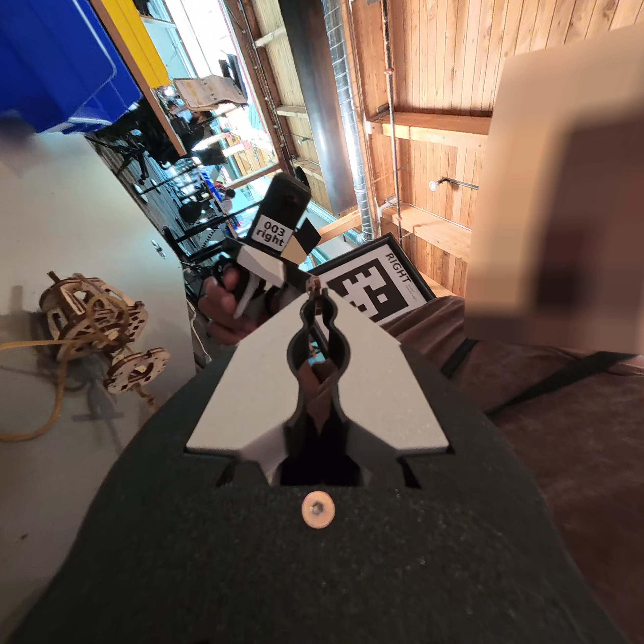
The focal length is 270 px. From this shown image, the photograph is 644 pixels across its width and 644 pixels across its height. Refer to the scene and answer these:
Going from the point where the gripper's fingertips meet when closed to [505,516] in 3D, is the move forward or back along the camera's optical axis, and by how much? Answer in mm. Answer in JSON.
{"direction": "back", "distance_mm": 100}

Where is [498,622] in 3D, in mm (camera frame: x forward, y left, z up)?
(38, -25, -42)

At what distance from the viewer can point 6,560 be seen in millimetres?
91

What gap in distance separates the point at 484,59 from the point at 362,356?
3623mm

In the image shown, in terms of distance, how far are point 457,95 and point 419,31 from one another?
788 millimetres

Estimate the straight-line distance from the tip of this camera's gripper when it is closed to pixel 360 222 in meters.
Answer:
4.840

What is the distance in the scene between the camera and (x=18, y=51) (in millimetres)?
182

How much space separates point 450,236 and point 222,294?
3.949 metres

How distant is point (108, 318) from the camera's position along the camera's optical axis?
6.02 inches

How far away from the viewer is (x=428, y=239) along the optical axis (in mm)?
3803

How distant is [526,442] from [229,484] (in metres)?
0.277

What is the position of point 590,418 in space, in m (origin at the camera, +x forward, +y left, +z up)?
(0.231, -0.230, -0.083)

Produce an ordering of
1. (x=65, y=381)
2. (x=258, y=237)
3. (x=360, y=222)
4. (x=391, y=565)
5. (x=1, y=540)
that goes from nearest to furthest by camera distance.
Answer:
(x=391, y=565) < (x=1, y=540) < (x=65, y=381) < (x=258, y=237) < (x=360, y=222)

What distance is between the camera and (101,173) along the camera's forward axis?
1.221ft

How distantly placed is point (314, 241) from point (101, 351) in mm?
2448

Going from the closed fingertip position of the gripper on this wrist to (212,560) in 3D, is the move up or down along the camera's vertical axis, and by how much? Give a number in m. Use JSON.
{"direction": "down", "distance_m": 0.053}

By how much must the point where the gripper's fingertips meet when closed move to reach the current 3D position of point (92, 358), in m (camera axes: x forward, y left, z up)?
(0.024, 0.151, -0.038)

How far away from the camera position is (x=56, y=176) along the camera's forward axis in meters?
0.254

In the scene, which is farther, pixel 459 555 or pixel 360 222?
pixel 360 222

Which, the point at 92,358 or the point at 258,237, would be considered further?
the point at 258,237

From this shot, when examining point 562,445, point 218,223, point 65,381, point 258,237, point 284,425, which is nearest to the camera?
point 284,425

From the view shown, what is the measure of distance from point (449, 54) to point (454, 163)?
0.991 meters

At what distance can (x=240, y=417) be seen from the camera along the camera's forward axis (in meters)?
0.071

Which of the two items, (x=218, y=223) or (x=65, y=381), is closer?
(x=65, y=381)

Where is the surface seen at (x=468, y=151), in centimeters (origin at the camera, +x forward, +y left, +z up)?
(300.5, -163.2, 190.1)

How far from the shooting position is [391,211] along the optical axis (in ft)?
14.364

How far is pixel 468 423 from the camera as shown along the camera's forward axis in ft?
0.229
